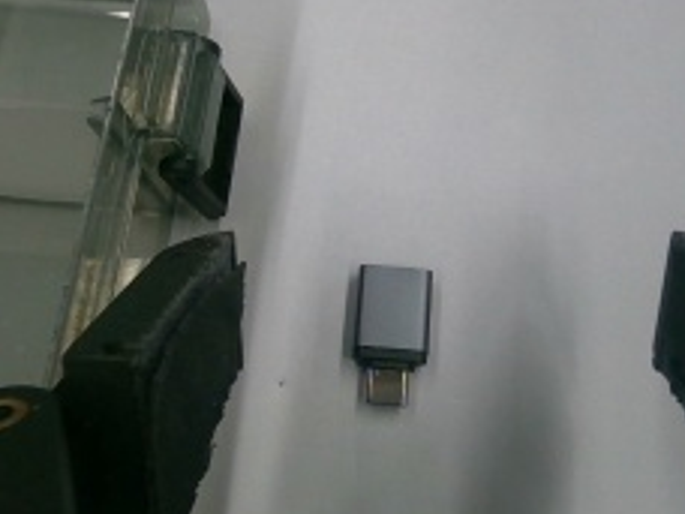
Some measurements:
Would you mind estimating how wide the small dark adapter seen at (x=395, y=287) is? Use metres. 0.014 metres
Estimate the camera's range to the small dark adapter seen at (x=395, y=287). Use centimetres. 12.7 centimetres
